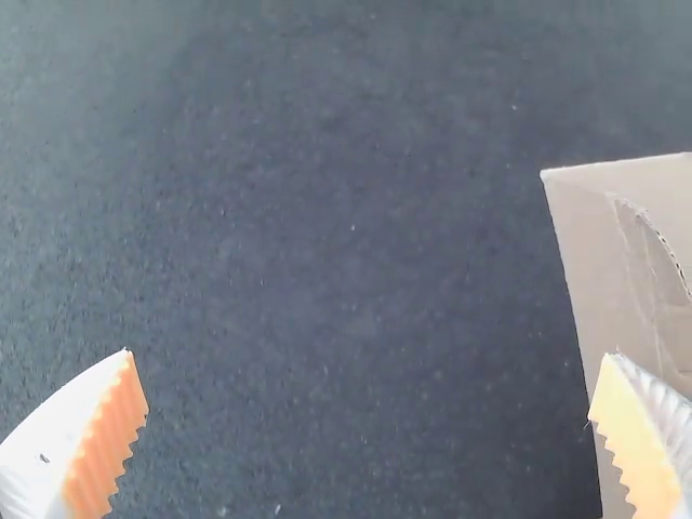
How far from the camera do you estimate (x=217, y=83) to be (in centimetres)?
36.5

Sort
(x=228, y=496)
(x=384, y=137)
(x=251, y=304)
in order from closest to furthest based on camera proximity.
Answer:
1. (x=228, y=496)
2. (x=251, y=304)
3. (x=384, y=137)

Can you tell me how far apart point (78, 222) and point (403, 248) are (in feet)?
0.627

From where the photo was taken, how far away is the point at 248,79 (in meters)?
0.368

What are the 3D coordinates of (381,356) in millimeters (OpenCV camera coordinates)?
(4, 41, 287)

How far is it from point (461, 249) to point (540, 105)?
12.9 centimetres

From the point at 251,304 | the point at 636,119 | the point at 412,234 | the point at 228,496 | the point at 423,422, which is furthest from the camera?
the point at 636,119

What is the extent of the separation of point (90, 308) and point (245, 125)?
14.5 centimetres

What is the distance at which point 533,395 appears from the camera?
0.280 metres

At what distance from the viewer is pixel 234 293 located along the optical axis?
29.8cm

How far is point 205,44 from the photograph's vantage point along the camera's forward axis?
38.4 centimetres

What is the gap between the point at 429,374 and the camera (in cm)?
28.4

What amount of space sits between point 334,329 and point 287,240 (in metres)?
0.056

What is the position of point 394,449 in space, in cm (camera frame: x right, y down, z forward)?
(1.0, 8.3, 26.6)

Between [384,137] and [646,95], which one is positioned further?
[646,95]

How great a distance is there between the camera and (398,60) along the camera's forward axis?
15.01 inches

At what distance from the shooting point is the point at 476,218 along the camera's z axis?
0.325 meters

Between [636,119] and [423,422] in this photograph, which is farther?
[636,119]

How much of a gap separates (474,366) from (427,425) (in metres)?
0.038

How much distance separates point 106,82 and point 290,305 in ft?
0.730

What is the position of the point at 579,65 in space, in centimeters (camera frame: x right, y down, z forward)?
(15.2, -15.1, 39.3)

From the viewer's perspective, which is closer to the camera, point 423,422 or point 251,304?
point 423,422

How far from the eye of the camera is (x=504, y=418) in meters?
0.274
